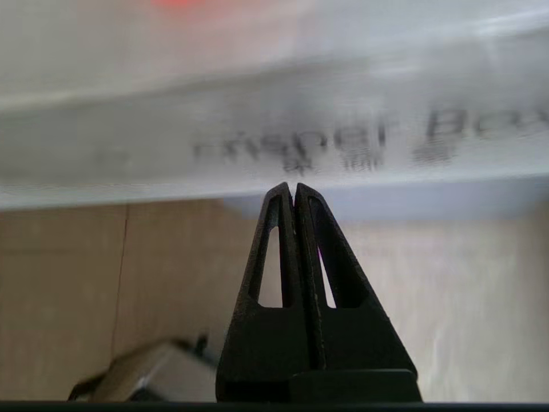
How far back from the lens is pixel (237, 278)?
Depth: 37.8 inches.
Pixel (420, 352) — depth?
Around 33.6 inches.
Tell me the distance from the viewpoint to pixel (183, 330).
It's roughly 38.9 inches from the lens.
Is it pixel (170, 355) or pixel (205, 316) that's farther from the camera?
Farther: pixel (205, 316)
Please tell me the depth of pixel (393, 304) as seen from the camera.
It's 35.1 inches away.
